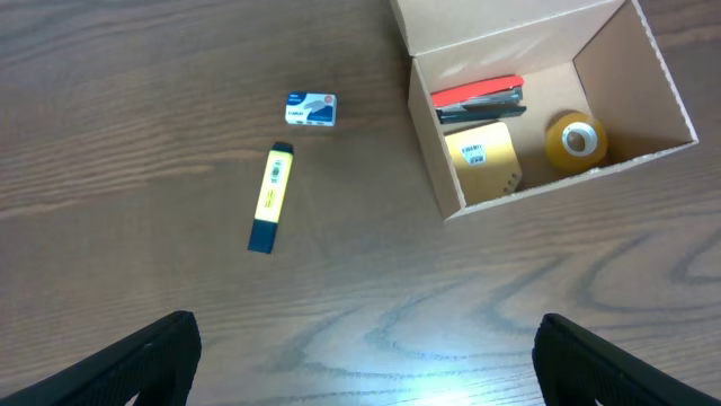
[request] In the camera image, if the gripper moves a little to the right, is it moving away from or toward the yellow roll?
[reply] toward
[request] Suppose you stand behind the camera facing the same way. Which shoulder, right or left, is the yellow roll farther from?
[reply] left
